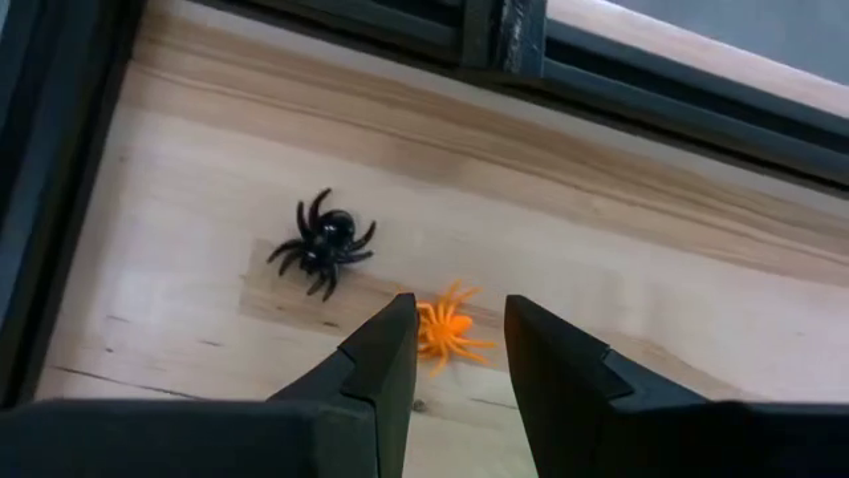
<question>To line the black spider near column 321, row 246 up vertically with the little orange spider near column 450, row 327 in the picture, must the black spider near column 321, row 246 slide to the right?</question>
<answer>yes</answer>
<question>To move the black spider near column 321, row 246 onto the spot of the little orange spider near column 450, row 327 by the shortest path, which way does it go in the image, right or left?</question>
<answer>right</answer>
